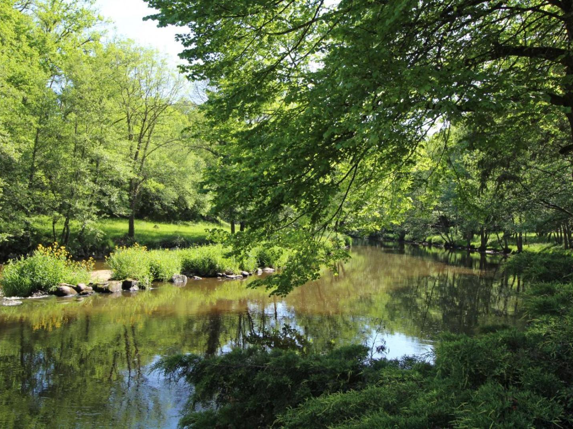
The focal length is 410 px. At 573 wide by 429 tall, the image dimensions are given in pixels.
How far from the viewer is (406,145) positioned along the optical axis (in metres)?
6.48

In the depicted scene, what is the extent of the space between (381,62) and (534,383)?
354cm

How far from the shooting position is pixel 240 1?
18.3ft

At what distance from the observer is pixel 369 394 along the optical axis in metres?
2.99

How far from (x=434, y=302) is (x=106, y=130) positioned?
62.8 ft

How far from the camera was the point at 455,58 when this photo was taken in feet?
18.5

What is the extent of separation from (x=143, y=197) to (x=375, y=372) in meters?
32.0

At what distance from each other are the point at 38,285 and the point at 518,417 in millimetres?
15949

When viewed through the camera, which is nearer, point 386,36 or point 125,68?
point 386,36

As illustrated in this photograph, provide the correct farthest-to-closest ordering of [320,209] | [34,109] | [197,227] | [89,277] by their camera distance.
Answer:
[197,227] → [34,109] → [89,277] → [320,209]

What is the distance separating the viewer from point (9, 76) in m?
20.8

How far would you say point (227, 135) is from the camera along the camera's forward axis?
7666mm

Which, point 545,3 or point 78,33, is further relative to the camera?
point 78,33

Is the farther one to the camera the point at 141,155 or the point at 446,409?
the point at 141,155

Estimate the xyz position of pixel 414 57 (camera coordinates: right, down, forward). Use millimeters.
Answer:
(1709, -2095, 5397)

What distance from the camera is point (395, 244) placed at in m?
49.8

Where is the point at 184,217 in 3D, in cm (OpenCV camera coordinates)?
(-945, 24, 3774)

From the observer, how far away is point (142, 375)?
7788 millimetres

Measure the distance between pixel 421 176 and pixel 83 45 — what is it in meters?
30.2

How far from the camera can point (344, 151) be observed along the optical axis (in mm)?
5851

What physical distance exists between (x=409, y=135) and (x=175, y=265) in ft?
51.0

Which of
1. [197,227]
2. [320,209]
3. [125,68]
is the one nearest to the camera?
[320,209]

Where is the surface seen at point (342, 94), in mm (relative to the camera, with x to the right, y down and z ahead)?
(669, -1428, 4823)
